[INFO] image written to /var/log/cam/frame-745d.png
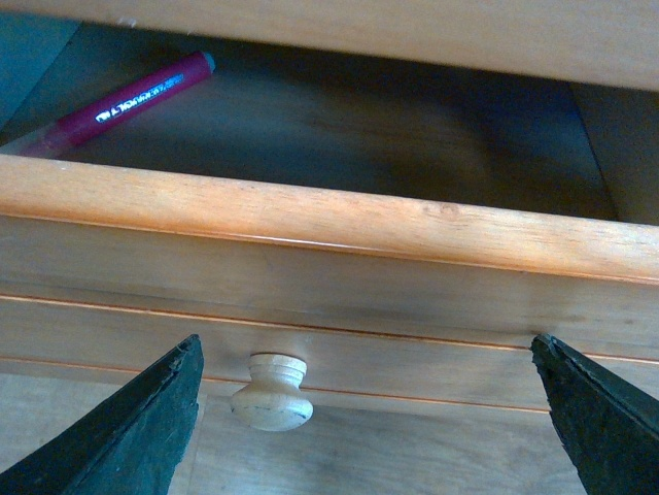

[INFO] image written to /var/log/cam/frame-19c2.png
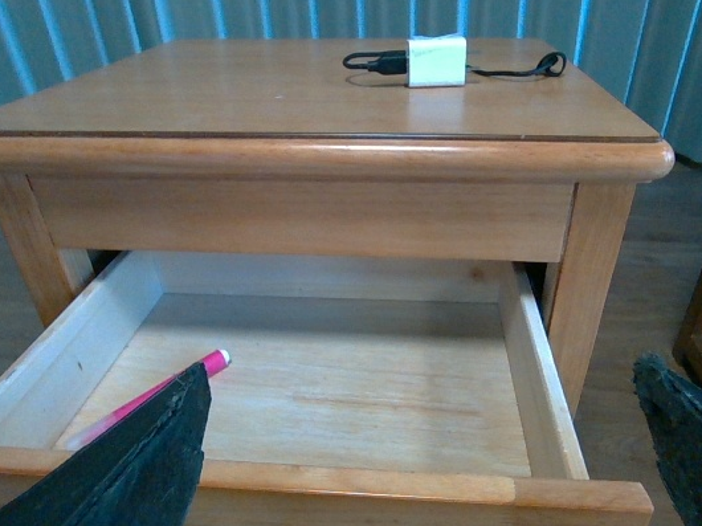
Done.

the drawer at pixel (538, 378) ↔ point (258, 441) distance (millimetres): 201
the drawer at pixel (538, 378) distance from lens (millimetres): 335
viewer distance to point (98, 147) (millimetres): 350
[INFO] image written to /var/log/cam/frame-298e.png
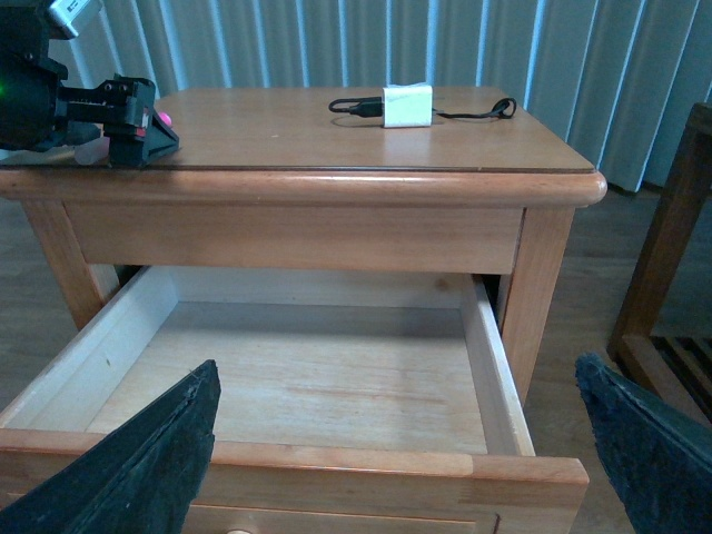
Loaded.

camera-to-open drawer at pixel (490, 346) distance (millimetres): 354
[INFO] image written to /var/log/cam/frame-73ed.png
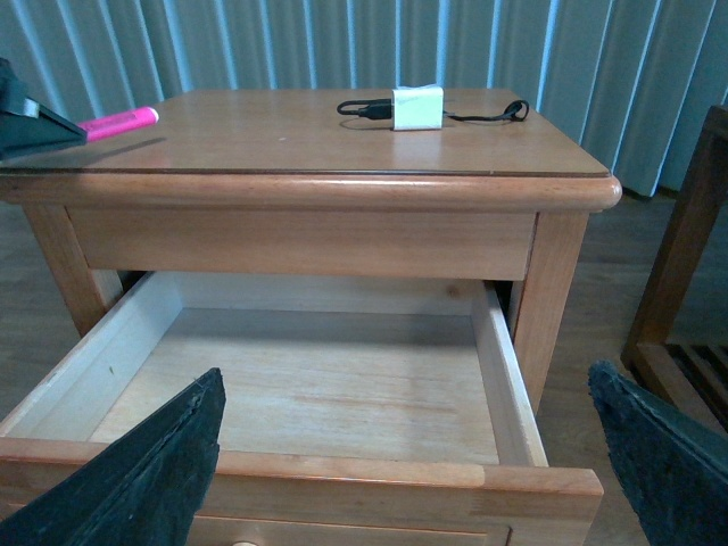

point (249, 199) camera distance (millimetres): 338
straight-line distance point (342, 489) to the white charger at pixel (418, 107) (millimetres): 350
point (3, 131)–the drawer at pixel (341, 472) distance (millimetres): 313
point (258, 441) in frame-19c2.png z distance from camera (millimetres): 384
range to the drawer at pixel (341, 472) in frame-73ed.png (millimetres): 227
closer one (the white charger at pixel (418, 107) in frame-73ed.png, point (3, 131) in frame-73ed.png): point (3, 131) in frame-73ed.png
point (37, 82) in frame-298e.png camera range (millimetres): 271
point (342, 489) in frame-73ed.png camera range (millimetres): 228
